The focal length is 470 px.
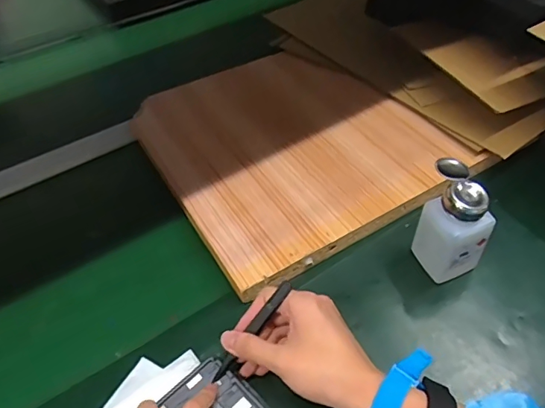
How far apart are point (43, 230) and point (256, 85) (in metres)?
0.349

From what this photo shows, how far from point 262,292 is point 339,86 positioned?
15.11 inches

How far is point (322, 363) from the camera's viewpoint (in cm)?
34.8

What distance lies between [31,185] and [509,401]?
0.615m

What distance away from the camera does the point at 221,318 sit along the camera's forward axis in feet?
1.516

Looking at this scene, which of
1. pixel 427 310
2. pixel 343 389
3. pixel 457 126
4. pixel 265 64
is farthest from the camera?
pixel 265 64

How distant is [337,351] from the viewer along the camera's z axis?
0.356 m

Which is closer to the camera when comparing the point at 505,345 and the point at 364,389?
the point at 364,389

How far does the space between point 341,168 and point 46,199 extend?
0.390 metres

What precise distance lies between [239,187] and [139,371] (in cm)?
22.3

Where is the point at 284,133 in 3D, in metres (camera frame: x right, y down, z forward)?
(0.016, -0.092, 0.613)

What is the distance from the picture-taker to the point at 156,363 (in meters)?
0.431

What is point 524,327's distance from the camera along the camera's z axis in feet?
1.440

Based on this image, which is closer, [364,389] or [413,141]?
[364,389]

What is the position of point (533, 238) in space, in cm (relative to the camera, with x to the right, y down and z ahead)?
(29.3, 3.9, 50.8)

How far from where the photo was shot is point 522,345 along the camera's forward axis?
16.79 inches

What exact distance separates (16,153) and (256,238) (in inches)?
40.26

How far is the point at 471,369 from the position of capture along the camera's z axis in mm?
414

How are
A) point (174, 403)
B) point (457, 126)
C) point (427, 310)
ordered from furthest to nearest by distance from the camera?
point (457, 126) → point (427, 310) → point (174, 403)

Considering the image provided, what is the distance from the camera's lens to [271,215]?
519mm

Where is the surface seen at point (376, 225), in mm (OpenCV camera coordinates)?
(117, 24, 516)

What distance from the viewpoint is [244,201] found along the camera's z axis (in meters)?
0.535

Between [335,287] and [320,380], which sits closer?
[320,380]
